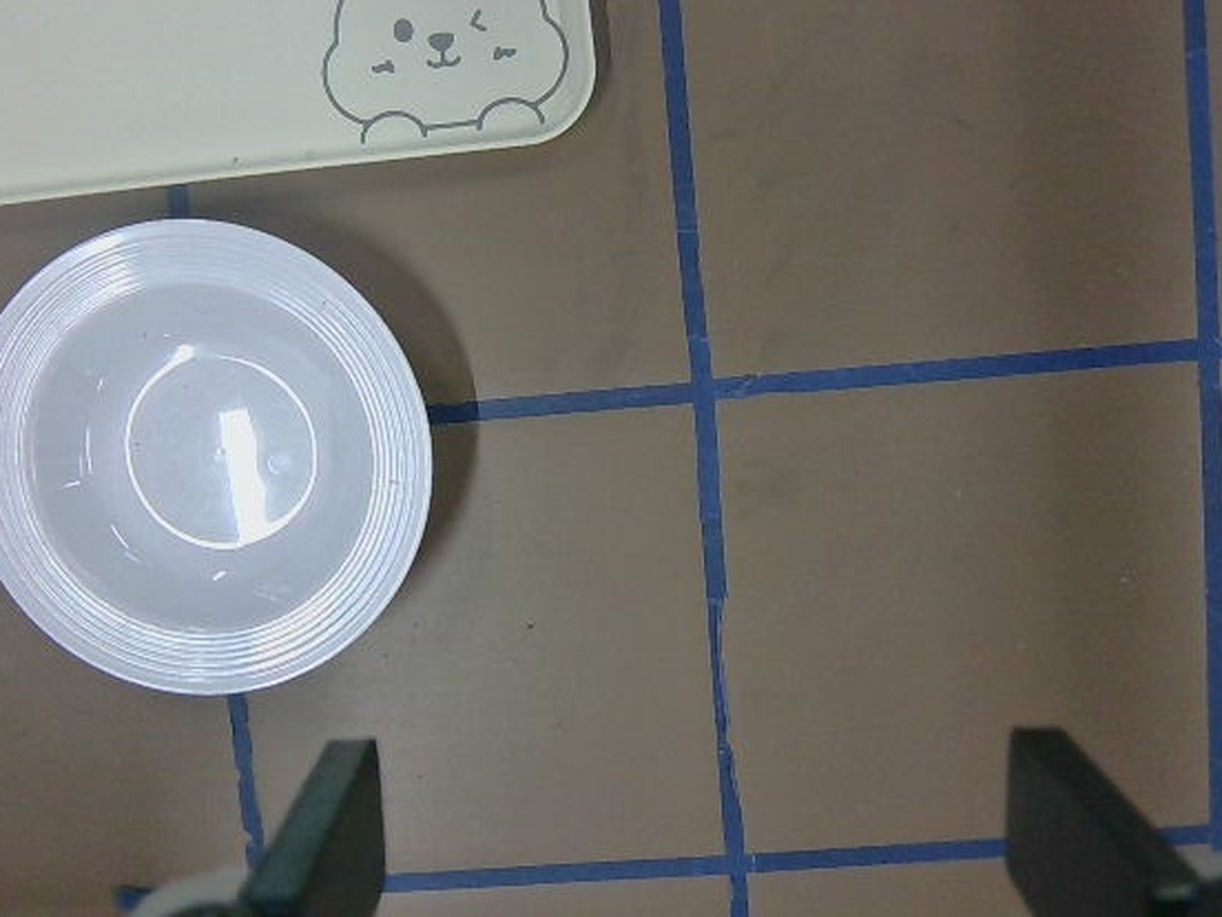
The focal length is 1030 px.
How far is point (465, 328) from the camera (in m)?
0.498
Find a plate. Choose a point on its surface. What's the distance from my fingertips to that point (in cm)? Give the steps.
Where the fingertips would meet: at (686, 756), depth ≈ 16.0 cm
Plate: at (195, 428), depth ≈ 50.3 cm
Ahead = object depth - fingertip depth = 50.3 - 16.0 = 34.3 cm
Right of the fingertips ≈ -21.4 cm
Down from the fingertips ≈ -3.7 cm
Straight-line distance = √(ahead² + right² + down²) = √(34.3² + (-21.4)² + (-3.7)²) = 40.6 cm
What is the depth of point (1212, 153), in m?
0.473
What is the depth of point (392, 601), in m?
0.513
